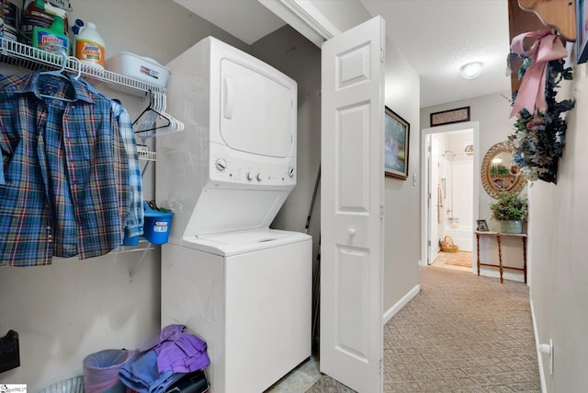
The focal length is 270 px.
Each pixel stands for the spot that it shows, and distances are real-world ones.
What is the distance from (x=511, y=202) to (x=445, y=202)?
2.33 metres

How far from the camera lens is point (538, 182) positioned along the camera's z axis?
208cm

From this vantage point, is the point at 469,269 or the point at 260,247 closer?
the point at 260,247

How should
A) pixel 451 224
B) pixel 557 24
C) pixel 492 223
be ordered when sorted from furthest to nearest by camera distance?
pixel 451 224 → pixel 492 223 → pixel 557 24

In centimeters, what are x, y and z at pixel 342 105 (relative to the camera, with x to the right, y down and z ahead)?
(29, -55, 166)

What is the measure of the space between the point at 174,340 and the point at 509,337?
2.54 metres

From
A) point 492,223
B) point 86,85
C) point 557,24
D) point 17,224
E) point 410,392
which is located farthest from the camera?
point 492,223

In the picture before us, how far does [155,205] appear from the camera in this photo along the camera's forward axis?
1.71 metres

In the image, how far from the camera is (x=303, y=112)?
2.13m

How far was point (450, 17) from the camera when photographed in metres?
2.23

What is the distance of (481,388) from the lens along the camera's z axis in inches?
64.4

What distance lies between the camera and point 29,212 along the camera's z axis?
1.08 metres

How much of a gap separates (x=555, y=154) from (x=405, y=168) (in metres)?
1.80

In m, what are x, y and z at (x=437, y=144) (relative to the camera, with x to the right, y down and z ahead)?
(2.67, -0.95, 5.06)

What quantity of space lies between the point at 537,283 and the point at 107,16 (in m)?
3.50

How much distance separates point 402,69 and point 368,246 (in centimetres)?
217

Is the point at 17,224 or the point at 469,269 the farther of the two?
the point at 469,269

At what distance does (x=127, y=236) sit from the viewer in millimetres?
1283

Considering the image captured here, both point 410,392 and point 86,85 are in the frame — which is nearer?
point 86,85

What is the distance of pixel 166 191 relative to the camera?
1.70 metres

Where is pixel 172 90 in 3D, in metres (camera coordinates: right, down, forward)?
(-0.75, -0.65, 1.69)

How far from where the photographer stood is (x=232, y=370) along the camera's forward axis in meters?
1.37

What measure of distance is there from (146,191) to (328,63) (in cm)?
144
